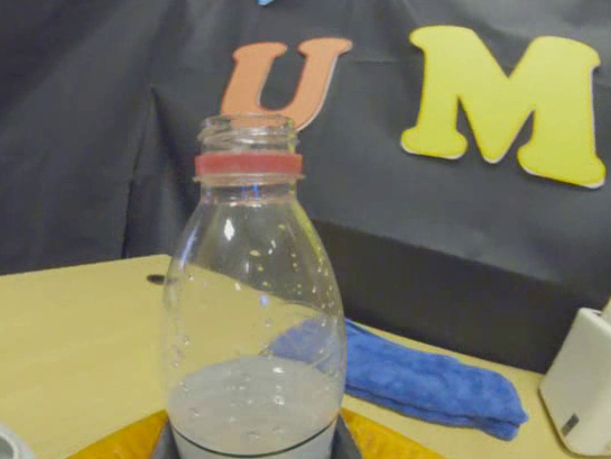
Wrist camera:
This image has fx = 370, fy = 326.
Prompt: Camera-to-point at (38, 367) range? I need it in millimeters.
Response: 270 mm

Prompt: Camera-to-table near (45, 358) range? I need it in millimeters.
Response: 291 mm

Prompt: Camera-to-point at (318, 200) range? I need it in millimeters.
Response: 743 mm

